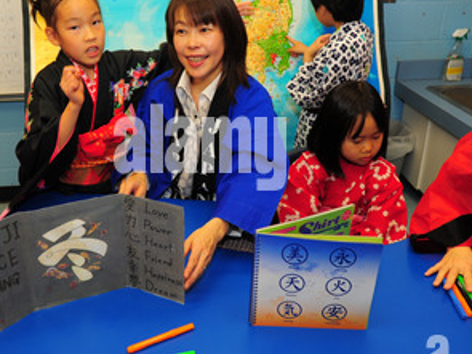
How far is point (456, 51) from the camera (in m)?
3.25
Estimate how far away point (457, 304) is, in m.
1.11
